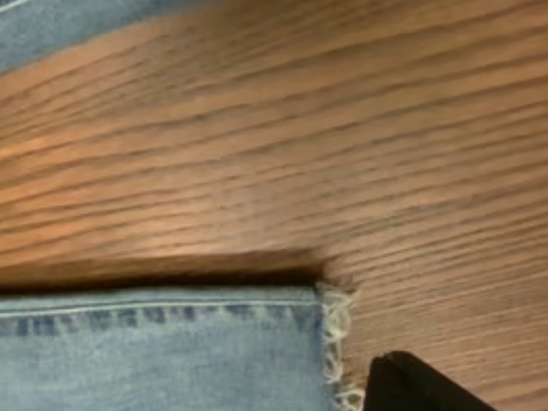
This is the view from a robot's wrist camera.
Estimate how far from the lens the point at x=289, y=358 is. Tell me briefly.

The depth of the point at x=289, y=358 is 11.7 inches.

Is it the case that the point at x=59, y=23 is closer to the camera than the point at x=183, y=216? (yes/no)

Yes.

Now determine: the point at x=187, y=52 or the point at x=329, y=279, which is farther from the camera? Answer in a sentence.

Ranking the point at x=187, y=52 and the point at x=329, y=279 by depth, the farther comes out as the point at x=329, y=279.

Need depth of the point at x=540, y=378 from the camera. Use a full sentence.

The distance from the camera to the point at x=540, y=378 comes out to 12.0 inches.

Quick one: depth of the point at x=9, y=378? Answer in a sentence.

From where the picture was taken, the point at x=9, y=378 is about 11.9 inches away.

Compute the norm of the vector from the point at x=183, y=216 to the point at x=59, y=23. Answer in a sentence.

As the crow flies, the point at x=183, y=216 to the point at x=59, y=23 is 3.4 inches.

